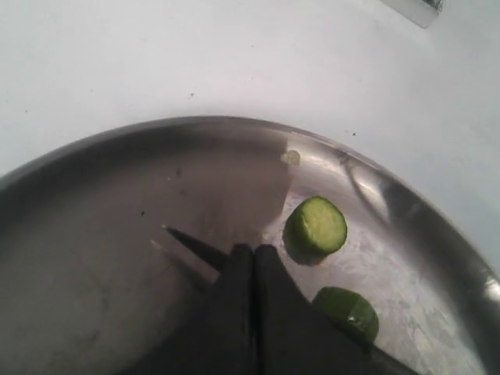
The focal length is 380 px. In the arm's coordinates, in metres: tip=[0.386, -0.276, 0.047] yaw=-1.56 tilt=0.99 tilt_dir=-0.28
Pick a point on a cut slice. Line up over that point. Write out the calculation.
Cut slice: pixel (349, 312)
Where the gripper would land: (231, 289)
Error right in the picture ≈ 0.044 m
Error up in the picture ≈ -0.004 m
Picture right, in the arm's axes = (cos(yaw), sin(yaw)) = (cos(-1.56), sin(-1.56)) = (0.011, -1.000)
Picture up, in the arm's axes = (-sin(yaw), cos(yaw)) = (1.000, 0.011)
Move = error right · picture right + error up · picture up = 0.044 · (0.011, -1.000) + (-0.004) · (1.000, 0.011) = (-0.004, -0.044) m
Goal = tip + move = (0.386, -0.276) + (-0.004, -0.044) = (0.382, -0.320) m
Distance to move = √((-0.004)² + (-0.044)²) = 0.044 m
Lined up before moving (within 0.02 m)? 0.044 ≥ 0.02, so no
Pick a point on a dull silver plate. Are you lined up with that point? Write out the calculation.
Dull silver plate: pixel (98, 284)
Where the gripper would land: (231, 289)
Error right in the picture ≈ -0.043 m
Error up in the picture ≈ -0.003 m
Picture right, in the arm's axes = (cos(yaw), sin(yaw)) = (cos(-1.56), sin(-1.56)) = (0.011, -1.000)
Picture up, in the arm's axes = (-sin(yaw), cos(yaw)) = (1.000, 0.011)
Move = error right · picture right + error up · picture up = -0.043 · (0.011, -1.000) + (-0.003) · (1.000, 0.011) = (-0.003, 0.043) m
Goal = tip + move = (0.386, -0.276) + (-0.003, 0.043) = (0.383, -0.233) m
Distance to move = √((-0.003)² + 0.043²) = 0.043 m
Lined up (within 0.02 m)? 0.043 ≥ 0.02, so no
